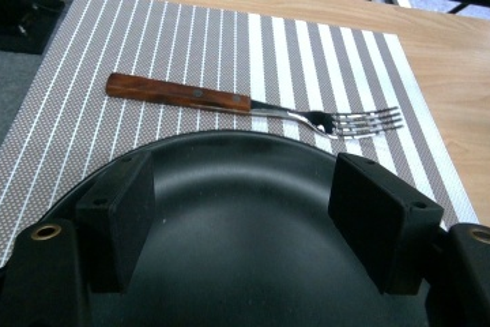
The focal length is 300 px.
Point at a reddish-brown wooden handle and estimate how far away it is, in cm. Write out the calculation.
Pixel: (127, 86)
Opposite edges: (106, 83), (249, 105)
Apparent span = √((249 - 106)² + (105 - 83)²) = 145 px
True span ≈ 9.7 cm
Depth = focal length · true span / apparent span = 300 · 9.7 / 145 = 20.1 cm
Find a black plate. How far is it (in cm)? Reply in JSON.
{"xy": [249, 262], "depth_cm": 15.1}
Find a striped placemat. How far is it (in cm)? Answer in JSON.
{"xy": [304, 64], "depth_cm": 24.7}
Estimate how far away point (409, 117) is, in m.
0.23
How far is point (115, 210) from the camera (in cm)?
6.9
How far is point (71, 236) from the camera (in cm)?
6.5
